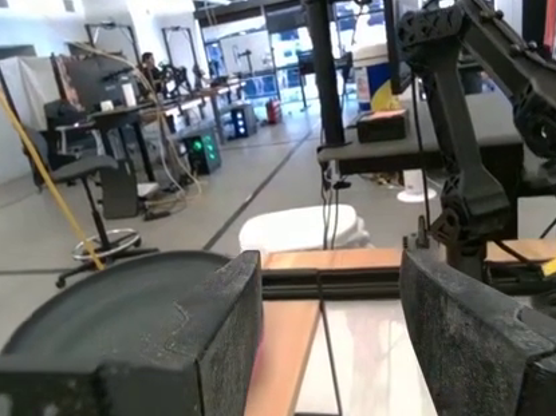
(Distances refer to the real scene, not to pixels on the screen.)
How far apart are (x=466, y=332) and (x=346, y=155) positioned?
931 mm

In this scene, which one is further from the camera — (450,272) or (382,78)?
(382,78)

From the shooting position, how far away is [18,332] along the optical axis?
337 mm

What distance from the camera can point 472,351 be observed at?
0.232 feet

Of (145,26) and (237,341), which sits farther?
(145,26)

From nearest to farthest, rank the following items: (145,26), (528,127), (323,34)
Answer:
1. (528,127)
2. (323,34)
3. (145,26)

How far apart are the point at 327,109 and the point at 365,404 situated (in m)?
0.707

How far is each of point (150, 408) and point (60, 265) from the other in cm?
339.8

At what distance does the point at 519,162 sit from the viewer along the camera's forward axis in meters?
0.857

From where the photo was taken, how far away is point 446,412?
3.21 inches

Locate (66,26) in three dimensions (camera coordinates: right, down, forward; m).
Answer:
(-2.541, -2.192, 5.225)

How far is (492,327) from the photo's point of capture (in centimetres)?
6.5

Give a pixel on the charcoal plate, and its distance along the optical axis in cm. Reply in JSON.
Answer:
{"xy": [117, 306], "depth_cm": 38.2}

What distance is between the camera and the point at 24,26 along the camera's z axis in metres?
5.138

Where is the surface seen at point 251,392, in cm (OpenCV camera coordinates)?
(-1.9, 13.3, 31.4)

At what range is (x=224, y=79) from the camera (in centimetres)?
538.7

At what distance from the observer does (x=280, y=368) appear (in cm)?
33.4

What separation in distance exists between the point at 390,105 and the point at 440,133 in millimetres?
550
